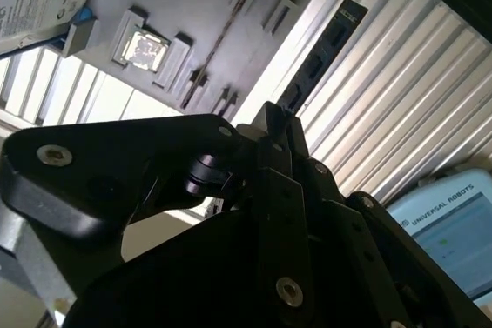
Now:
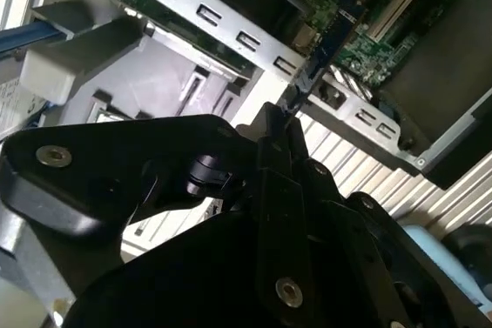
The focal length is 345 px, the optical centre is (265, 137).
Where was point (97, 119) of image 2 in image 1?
[132, 40]
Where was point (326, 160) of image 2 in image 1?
[382, 93]
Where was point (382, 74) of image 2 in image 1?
out of view
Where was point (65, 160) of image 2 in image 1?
on the gripper
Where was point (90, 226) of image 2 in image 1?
on the gripper
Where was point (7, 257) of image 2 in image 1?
on the gripper
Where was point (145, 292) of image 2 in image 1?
on the gripper
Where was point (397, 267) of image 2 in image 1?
on the gripper
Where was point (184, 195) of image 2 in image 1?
on the gripper
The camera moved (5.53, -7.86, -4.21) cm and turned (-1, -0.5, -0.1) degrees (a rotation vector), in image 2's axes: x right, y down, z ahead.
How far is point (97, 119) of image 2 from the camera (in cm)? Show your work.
In image 1: (132, 40)
Lens distortion: small
Without the rotation = (132, 40) rotated by (1, 0.5, 0.1) degrees = (135, 34)
Disparity in y = 34 - 119 = -85 px
Pixels from centre = 34 - 137 = -103 px
Depth = (focal length · move down - pixels from centre · move ahead) / disparity = (345 · (-7.86) - (-103) · (-4.21)) / (-85) = (-2711.7 - 433.63) / (-85) = -3145.33 / (-85) = 37.0 cm
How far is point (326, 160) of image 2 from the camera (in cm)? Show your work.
In image 1: (382, 93)
Lens distortion: small
Without the rotation = (382, 93) rotated by (1, 0.5, 0.1) degrees = (386, 87)
Disparity in y = 87 - 160 = -73 px
Pixels from centre = 87 - 137 = -50 px
Depth = (focal length · move down - pixels from centre · move ahead) / disparity = (345 · (-7.86) - (-50) · (-4.21)) / (-73) = (-2711.7 - 210.5) / (-73) = -2922.2 / (-73) = 40.0 cm
